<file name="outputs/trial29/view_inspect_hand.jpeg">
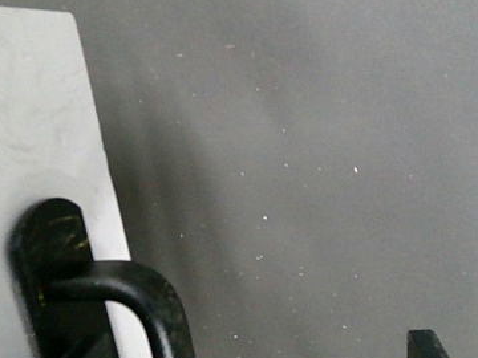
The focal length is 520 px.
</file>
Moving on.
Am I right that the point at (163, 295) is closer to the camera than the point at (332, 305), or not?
Yes.
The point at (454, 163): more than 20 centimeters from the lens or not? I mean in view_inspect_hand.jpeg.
Yes.
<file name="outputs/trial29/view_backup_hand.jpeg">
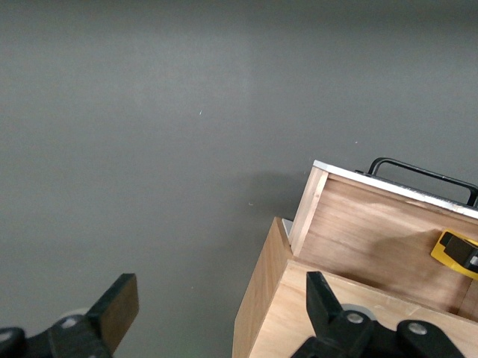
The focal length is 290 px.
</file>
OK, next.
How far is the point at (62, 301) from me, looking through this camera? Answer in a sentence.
Seen from the camera, the point at (62, 301) lies at a depth of 64.3 centimeters.
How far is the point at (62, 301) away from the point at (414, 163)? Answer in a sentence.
The straight-line distance between the point at (62, 301) and the point at (414, 163) is 80.7 centimeters.
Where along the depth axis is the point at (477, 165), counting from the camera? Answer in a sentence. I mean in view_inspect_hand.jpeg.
The photo places the point at (477, 165) at a depth of 25.6 centimeters.
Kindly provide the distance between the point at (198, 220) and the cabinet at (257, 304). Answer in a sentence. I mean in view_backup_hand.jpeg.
The distance separating the point at (198, 220) and the cabinet at (257, 304) is roughly 20.9 centimeters.
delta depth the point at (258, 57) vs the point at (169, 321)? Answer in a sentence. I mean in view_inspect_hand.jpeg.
Compared with the point at (169, 321), the point at (258, 57) is farther from the lens by 12.8 centimeters.
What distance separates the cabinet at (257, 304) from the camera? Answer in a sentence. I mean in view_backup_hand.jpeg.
The distance between the lens and the cabinet at (257, 304) is 47.2 centimeters.
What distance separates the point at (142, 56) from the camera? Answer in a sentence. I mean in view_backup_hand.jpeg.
The range from the camera to the point at (142, 56) is 54.3 centimeters.
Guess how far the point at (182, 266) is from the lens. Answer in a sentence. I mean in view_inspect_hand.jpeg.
The range from the camera to the point at (182, 266) is 32.3 centimeters.
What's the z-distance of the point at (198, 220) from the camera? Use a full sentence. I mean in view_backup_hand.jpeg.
The distance from the camera to the point at (198, 220) comes out to 59.8 centimeters.
